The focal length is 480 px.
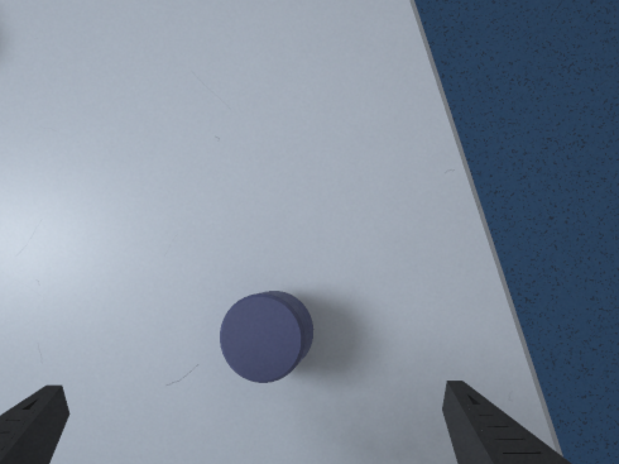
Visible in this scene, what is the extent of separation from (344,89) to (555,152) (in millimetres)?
780

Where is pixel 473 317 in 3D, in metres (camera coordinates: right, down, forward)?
(0.058, 0.030, 0.174)

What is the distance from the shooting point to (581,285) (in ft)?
2.708

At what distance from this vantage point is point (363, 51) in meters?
0.186

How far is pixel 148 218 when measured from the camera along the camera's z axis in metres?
0.196

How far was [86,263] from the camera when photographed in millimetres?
199

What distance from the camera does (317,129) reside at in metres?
0.187

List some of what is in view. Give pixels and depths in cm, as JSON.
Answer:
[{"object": "cylinder", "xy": [265, 335], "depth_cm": 16.3}]

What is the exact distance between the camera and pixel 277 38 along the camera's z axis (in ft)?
0.631

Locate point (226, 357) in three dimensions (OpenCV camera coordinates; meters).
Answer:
(-0.029, 0.043, 0.165)

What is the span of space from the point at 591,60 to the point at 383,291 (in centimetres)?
87.0

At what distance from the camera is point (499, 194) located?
856 mm

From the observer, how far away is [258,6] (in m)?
0.195
